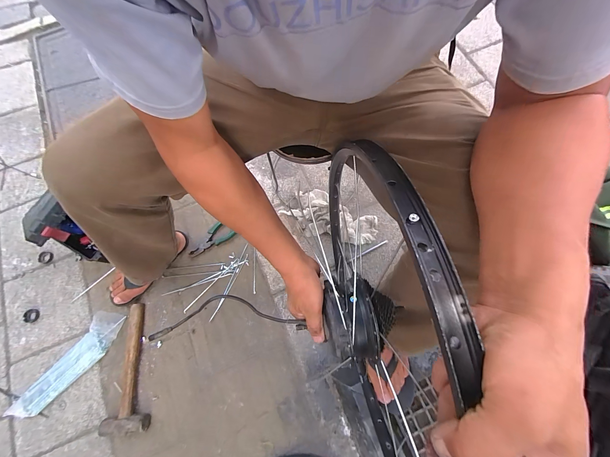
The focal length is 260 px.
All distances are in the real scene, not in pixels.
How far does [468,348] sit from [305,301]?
10.10 inches

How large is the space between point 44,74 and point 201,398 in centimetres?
137.2

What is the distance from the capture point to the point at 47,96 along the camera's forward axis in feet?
3.312

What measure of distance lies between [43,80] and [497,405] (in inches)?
63.92

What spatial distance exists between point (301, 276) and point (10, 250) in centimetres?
96.2

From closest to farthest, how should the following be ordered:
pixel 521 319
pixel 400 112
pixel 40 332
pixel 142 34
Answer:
pixel 521 319, pixel 142 34, pixel 400 112, pixel 40 332

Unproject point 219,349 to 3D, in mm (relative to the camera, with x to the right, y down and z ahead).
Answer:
(-235, 331, 702)

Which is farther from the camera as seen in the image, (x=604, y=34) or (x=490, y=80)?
(x=490, y=80)

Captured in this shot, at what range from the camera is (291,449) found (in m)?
0.628

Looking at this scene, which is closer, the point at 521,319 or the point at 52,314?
the point at 521,319

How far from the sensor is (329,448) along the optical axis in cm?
62.2

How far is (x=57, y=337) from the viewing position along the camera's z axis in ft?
2.330

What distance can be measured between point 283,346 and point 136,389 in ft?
1.298

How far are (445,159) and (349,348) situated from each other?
29.4cm

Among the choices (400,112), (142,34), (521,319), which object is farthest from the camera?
(400,112)

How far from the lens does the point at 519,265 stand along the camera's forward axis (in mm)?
199

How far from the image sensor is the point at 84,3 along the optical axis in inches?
6.81

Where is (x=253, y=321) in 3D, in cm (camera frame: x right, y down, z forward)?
(-14.6, 26.4, 72.6)

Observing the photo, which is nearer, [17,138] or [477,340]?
[477,340]

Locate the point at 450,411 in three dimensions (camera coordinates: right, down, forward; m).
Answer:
(0.109, 0.137, 0.191)

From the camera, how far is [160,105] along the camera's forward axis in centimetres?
25.1

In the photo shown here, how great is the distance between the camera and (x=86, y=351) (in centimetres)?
68.8

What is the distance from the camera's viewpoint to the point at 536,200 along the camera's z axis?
21.4cm
